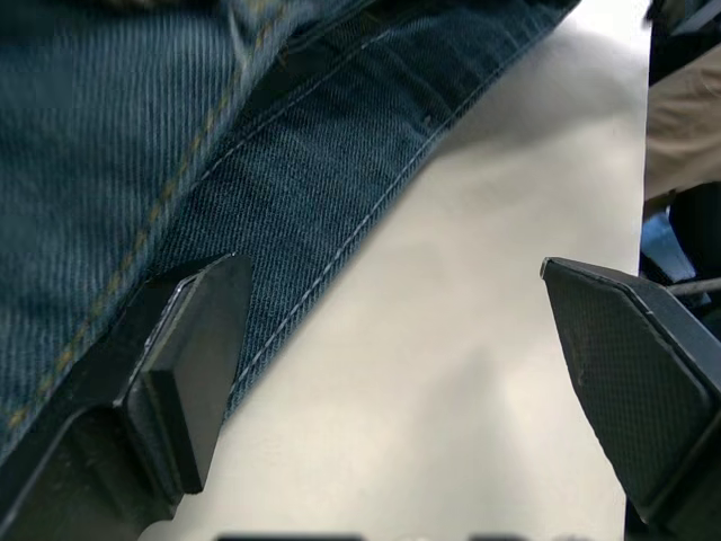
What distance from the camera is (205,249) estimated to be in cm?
9.9

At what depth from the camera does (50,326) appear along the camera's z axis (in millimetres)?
69

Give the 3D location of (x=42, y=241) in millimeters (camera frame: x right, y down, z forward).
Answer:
(-49, -4, 69)

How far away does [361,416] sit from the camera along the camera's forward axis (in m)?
0.107

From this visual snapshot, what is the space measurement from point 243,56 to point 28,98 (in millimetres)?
34

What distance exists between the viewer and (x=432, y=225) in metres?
0.142

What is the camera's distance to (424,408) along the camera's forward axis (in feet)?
0.376

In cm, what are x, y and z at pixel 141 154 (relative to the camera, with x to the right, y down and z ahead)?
(-3.5, -1.8, 7.2)

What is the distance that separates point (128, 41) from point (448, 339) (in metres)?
0.102

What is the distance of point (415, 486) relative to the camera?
10.6cm

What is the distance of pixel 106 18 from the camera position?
72 millimetres

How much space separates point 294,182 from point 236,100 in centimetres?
3.7

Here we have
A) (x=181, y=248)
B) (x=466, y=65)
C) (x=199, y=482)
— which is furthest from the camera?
(x=466, y=65)

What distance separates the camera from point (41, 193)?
0.070m

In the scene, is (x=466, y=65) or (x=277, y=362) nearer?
(x=277, y=362)

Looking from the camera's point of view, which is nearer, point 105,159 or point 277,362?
point 105,159

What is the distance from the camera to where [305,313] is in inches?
4.24

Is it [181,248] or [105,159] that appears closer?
[105,159]

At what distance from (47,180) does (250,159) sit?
0.157ft

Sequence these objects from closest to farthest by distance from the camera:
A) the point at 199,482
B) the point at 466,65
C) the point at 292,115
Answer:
the point at 199,482 < the point at 292,115 < the point at 466,65

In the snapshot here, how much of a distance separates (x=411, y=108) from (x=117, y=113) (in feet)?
0.321

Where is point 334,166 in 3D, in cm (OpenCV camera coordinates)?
(-0.6, -2.8, 12.3)
